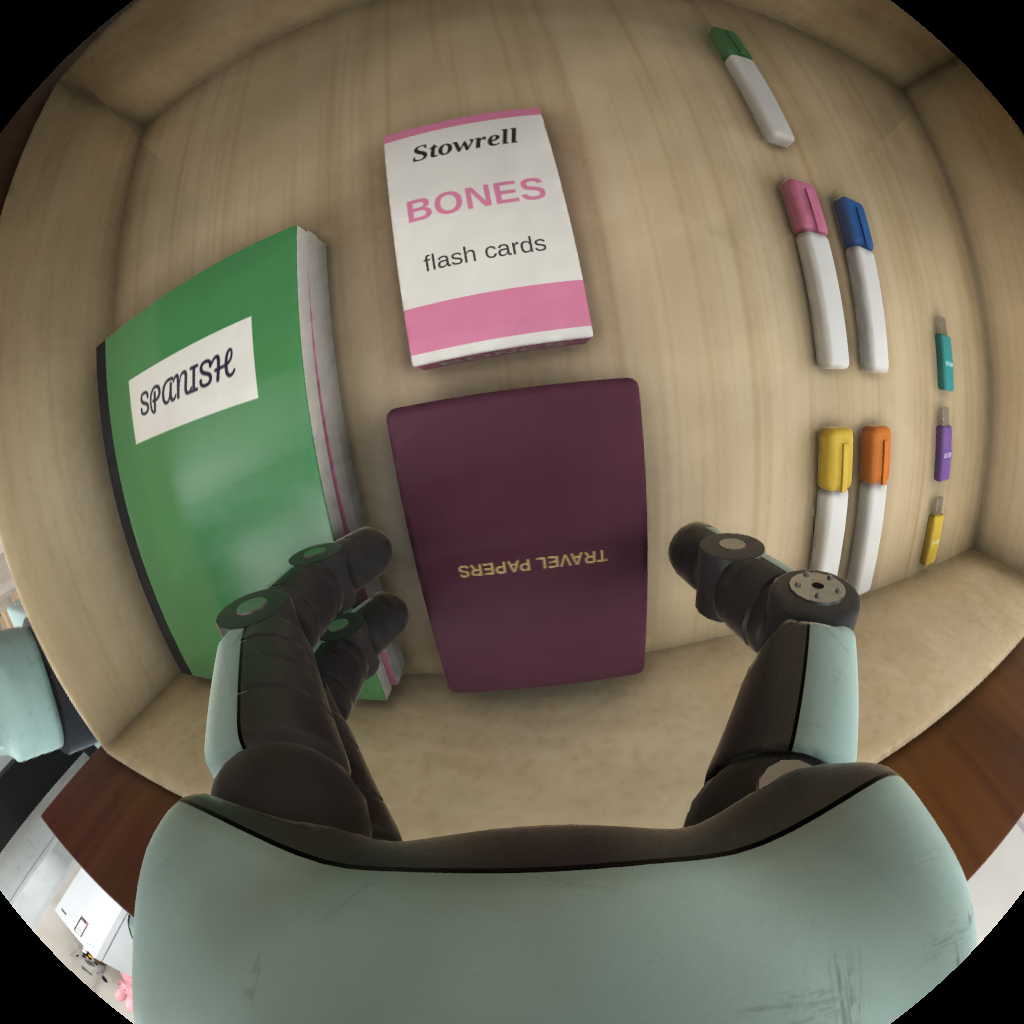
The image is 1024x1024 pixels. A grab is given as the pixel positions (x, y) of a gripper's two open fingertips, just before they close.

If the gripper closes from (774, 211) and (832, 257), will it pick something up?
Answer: Yes

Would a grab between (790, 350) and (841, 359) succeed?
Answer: No

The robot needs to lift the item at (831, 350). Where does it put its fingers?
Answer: [[779, 248], [837, 257]]

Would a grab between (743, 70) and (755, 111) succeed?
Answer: No

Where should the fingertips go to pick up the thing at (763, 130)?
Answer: [[698, 65], [783, 94]]

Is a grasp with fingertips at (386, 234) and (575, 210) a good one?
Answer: Yes

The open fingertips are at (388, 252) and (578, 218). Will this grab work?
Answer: Yes

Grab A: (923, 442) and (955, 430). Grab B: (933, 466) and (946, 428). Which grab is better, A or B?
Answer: A

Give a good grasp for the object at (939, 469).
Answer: [[922, 462], [955, 451]]

